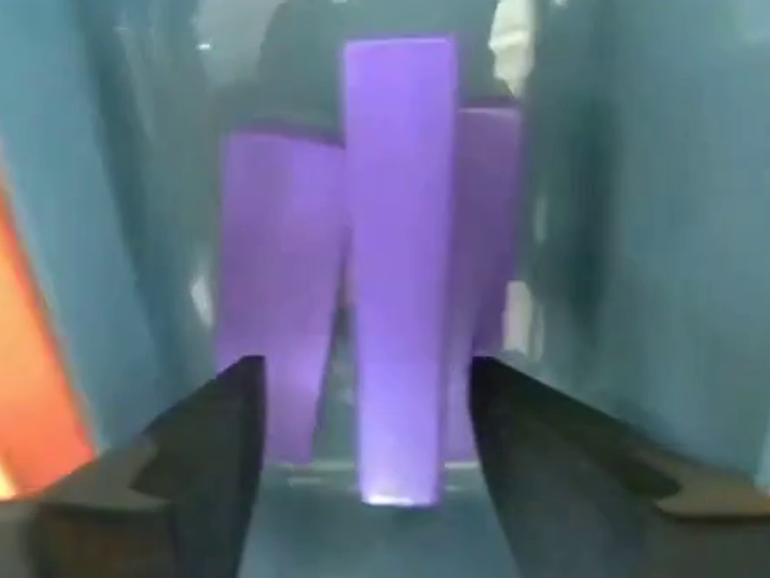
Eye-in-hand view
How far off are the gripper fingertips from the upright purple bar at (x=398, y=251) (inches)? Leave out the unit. 1.4
